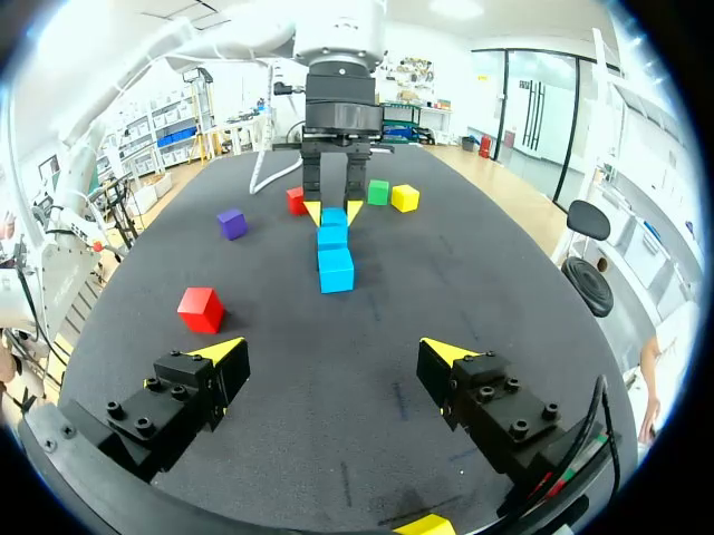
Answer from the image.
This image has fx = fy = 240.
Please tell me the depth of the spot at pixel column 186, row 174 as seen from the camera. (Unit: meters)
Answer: Close to 2.957 m.
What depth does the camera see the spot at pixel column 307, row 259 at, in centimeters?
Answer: It's 26.2 cm away.
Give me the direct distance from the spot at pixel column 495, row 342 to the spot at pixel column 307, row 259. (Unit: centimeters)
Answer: Approximately 21.4 cm.
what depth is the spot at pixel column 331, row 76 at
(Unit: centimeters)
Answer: Maybe 17.2 cm.
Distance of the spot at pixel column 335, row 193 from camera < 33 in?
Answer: yes
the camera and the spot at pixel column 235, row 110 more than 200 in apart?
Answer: no
